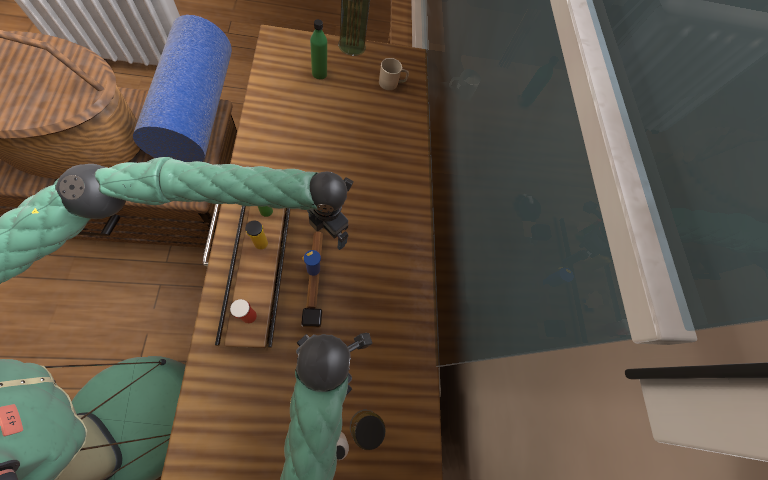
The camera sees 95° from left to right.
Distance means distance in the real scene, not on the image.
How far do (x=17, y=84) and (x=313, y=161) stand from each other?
1027 mm

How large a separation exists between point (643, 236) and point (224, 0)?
3.403 m

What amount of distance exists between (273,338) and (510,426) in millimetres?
715

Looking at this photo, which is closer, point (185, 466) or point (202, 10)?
point (185, 466)

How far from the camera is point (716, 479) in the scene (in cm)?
42.1

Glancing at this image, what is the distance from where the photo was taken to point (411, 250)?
1.273 meters

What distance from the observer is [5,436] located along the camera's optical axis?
0.746 metres

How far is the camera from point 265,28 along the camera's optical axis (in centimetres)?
157.1

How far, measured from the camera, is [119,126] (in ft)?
4.483

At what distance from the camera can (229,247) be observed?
117.7cm

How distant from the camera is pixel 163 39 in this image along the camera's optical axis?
213.5 cm

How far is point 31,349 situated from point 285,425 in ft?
5.213

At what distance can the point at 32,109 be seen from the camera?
1.181 meters

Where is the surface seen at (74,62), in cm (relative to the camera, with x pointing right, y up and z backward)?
(-112.4, 64.5, -127.4)

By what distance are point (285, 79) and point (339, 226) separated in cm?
96.0

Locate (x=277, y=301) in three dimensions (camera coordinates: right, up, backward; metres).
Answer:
(-0.331, -0.191, -1.089)

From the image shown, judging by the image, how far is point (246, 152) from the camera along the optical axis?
4.335ft

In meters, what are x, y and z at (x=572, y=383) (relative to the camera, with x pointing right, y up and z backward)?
(0.365, -0.278, -0.679)

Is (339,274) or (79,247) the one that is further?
(79,247)

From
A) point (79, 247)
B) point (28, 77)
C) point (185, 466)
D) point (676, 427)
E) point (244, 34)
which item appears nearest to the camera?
point (676, 427)

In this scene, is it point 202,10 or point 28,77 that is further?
point 202,10

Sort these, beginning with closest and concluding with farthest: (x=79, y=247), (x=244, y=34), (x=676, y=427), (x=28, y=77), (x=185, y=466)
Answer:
(x=676, y=427) → (x=185, y=466) → (x=28, y=77) → (x=79, y=247) → (x=244, y=34)

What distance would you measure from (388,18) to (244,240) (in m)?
2.655
